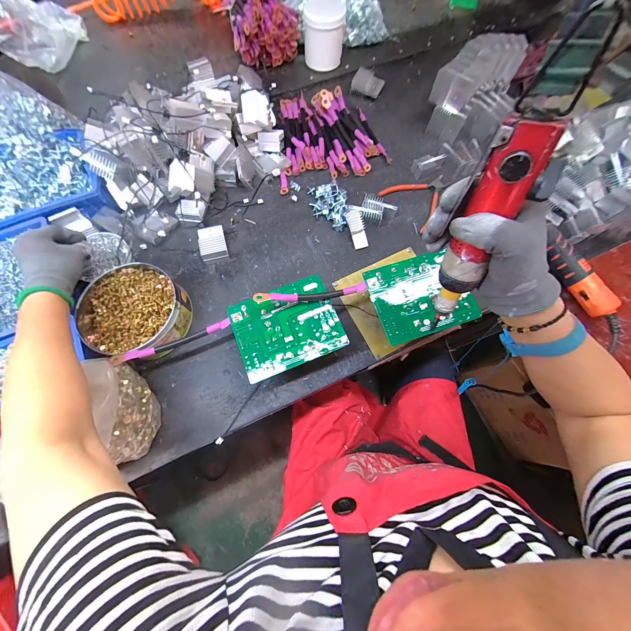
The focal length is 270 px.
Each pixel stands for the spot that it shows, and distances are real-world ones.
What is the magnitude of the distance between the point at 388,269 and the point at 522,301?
201 millimetres

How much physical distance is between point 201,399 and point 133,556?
0.233 metres

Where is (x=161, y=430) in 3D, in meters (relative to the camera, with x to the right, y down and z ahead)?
(-0.238, 0.177, 0.411)

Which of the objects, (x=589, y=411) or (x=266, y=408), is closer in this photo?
(x=589, y=411)

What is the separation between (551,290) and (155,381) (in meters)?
0.526

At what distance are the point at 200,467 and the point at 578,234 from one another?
4.452 feet

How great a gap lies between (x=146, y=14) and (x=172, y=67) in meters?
0.243

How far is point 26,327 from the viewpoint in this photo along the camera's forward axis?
0.309 m

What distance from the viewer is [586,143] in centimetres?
55.0

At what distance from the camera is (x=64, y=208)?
1.530 ft

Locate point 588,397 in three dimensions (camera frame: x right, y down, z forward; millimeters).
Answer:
(301, 90, 293)

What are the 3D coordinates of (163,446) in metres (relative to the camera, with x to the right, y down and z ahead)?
(-0.230, 0.199, 0.404)

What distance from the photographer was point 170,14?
0.780 meters

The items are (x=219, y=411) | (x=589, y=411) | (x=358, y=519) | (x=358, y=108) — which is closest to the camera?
(x=358, y=519)

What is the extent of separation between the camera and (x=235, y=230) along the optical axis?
1.733 ft

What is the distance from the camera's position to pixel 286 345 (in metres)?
0.386

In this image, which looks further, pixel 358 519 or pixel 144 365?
pixel 144 365

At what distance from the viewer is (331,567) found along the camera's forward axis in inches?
8.40

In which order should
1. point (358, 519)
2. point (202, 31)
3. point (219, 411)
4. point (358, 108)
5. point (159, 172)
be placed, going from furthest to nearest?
point (202, 31)
point (358, 108)
point (159, 172)
point (219, 411)
point (358, 519)

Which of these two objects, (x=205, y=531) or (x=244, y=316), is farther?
(x=205, y=531)

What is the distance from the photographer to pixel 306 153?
0.586 m

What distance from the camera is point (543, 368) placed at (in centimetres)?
31.2

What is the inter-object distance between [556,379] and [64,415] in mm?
521
